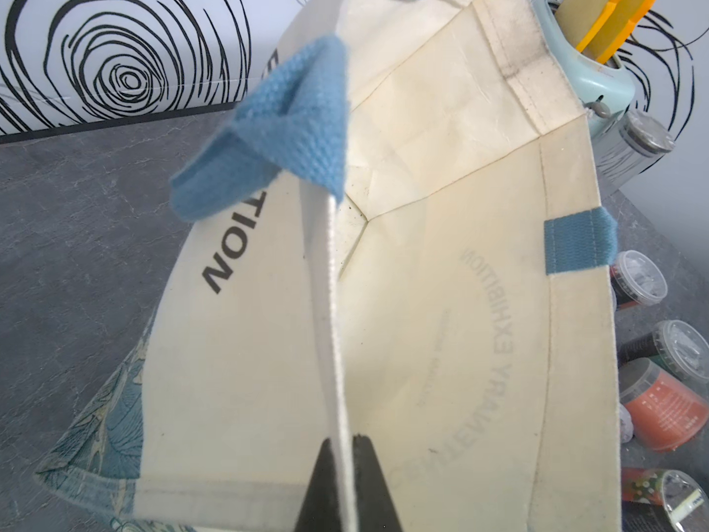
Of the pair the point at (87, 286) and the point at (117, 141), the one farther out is the point at (117, 141).
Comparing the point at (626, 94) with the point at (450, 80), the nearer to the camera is the point at (450, 80).
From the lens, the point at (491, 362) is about 215 millimetres away.
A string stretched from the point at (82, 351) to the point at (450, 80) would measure 340 millimetres.
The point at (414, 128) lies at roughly 262 millimetres from the camera.
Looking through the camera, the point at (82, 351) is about 259 millimetres away.
